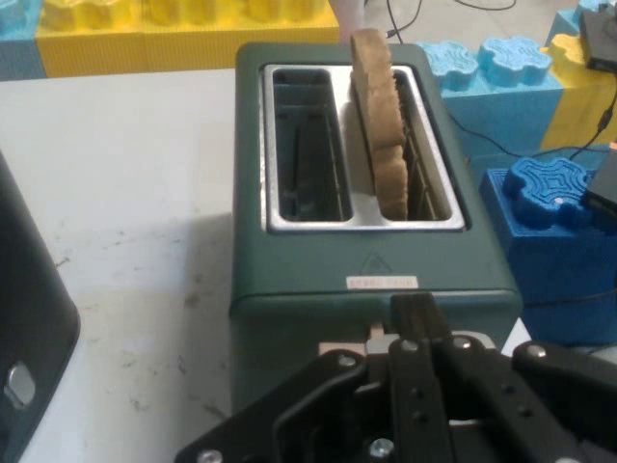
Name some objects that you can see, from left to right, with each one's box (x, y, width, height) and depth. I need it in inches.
blue building block: [0, 0, 45, 81], 33.2 in
black electronic device: [0, 154, 80, 309], 13.3 in
yellow building block: [36, 0, 112, 77], 33.0 in
yellow building block: [143, 0, 195, 71], 34.1 in
green toaster: [230, 43, 292, 367], 9.9 in
bread slice: [351, 29, 57, 191], 10.5 in
blue building block: [418, 37, 145, 124], 43.2 in
blue building block: [480, 158, 137, 187], 34.0 in
yellow building block: [541, 35, 76, 114], 44.6 in
blue building block: [546, 0, 61, 46], 50.1 in

